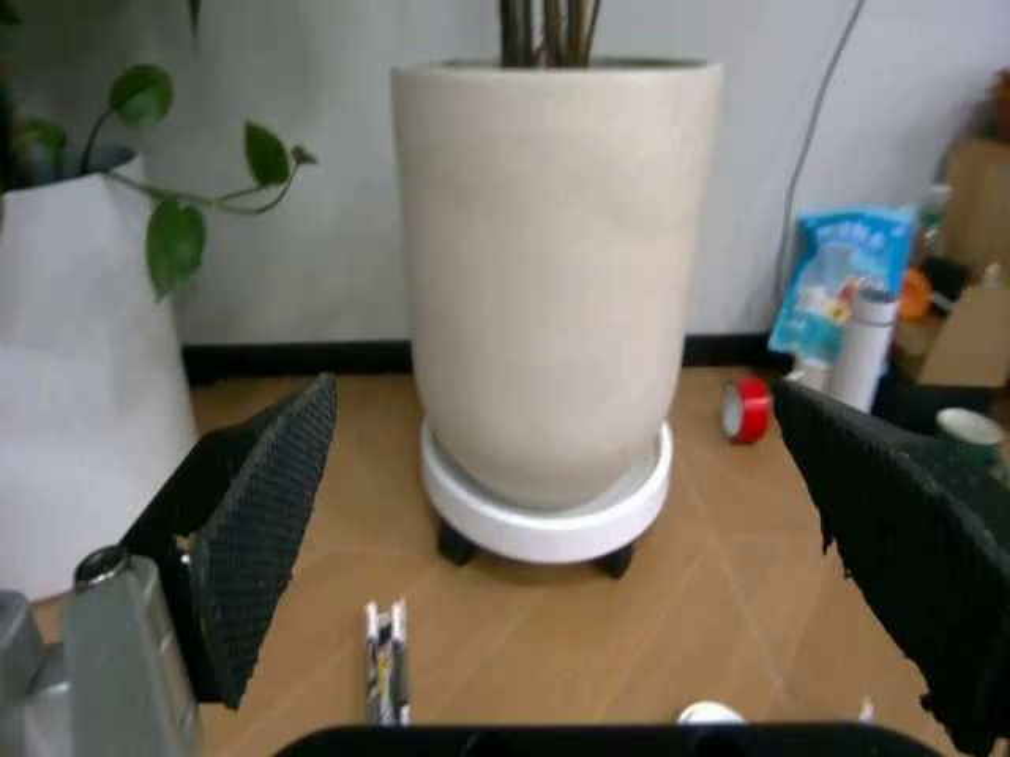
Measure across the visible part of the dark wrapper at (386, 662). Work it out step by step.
Actual span ≈ 4.7 cm
Endpoints: (366, 663), (406, 662)
Span in pixels = √((406 − 366)² + (663 − 662)²) = 40 px
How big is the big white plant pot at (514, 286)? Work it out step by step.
Actual span ≈ 34.1 cm
Endpoints: (410, 289), (686, 283)
Span in pixels = √((686 − 410)² + (289 − 283)²) = 276 px
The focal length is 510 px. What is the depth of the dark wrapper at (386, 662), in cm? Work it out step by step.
Depth = focal length × actual span ÷ span in pixels = 510 × 4.7 ÷ 40 = 59.9 cm
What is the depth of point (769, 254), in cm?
113.0
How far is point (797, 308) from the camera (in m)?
1.027
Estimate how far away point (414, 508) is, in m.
0.862
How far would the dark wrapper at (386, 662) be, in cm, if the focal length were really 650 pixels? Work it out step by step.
Depth = focal length × actual span ÷ span in pixels = 650 × 4.7 ÷ 40 = 76.4 cm
